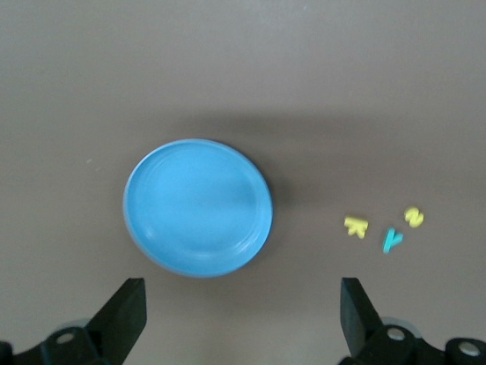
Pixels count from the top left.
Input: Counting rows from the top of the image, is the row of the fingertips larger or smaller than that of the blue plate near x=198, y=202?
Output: larger
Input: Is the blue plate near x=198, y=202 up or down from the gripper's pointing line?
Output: down
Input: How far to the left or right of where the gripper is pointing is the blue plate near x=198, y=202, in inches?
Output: 3.3 inches left
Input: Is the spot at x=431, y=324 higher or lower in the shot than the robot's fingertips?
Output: lower
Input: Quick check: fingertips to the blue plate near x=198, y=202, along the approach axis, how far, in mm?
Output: 310 millimeters
